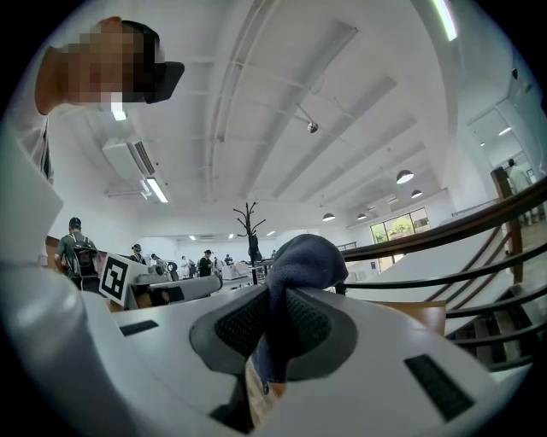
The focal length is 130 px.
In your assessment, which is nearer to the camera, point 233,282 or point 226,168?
point 233,282

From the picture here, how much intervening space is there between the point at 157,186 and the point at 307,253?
172.49 inches

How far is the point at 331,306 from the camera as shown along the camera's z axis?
7.0 cm

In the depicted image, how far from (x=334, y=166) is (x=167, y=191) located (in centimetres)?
651.6

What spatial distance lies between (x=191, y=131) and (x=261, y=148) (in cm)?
198.6

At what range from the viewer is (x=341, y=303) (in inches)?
2.83

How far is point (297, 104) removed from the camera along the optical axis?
2395mm

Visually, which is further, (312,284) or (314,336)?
(312,284)

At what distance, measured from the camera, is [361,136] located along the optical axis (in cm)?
330.8

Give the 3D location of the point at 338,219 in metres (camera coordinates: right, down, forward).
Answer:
(3.649, -0.104, 7.008)

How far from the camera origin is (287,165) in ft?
14.574

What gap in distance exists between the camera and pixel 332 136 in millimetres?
3369

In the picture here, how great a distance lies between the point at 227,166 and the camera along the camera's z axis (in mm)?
3958

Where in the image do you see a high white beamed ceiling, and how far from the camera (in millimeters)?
[282, 103], 2366 millimeters

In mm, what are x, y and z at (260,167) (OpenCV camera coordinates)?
(-494, -1853, 4223)

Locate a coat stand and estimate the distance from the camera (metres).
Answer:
(251,232), 1.774 metres

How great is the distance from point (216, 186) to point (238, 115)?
9.440 ft

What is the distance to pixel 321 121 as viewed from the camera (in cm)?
292.6

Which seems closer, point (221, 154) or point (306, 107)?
point (306, 107)
